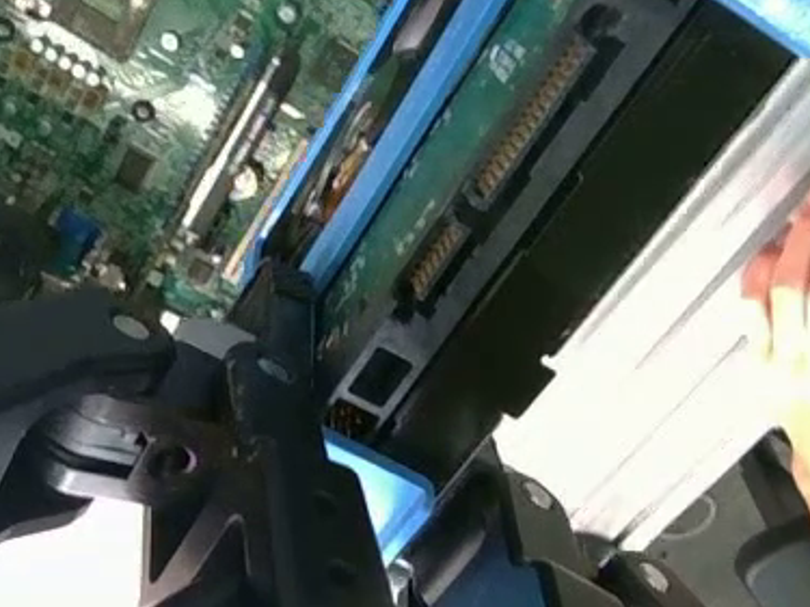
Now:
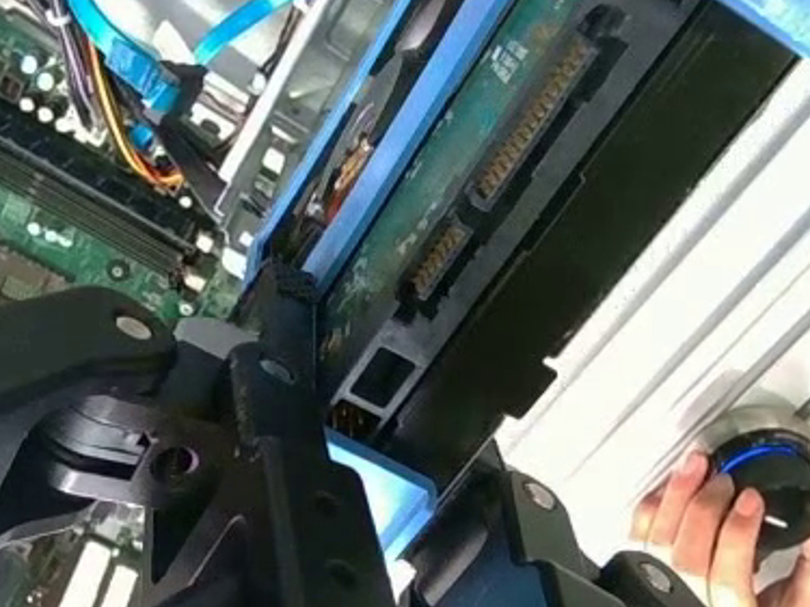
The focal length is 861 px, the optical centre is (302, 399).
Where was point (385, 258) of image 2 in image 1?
moved
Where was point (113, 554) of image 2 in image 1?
hidden
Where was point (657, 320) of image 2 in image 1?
hidden
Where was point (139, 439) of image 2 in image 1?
moved
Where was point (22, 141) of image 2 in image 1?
out of view
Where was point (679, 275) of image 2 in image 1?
out of view
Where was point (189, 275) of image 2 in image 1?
out of view
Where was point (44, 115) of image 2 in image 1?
out of view
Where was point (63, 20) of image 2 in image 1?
out of view
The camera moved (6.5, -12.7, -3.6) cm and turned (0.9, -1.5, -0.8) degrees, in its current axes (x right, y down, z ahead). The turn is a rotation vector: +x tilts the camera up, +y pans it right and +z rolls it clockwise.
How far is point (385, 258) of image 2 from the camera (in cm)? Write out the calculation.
Same point in image 1: it moved, so can't triangulate
Estimated depth ≈ 13.2 cm
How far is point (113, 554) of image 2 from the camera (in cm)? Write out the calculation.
Same point in image 1: hidden, so can't triangulate
Estimated depth ≈ 51.5 cm
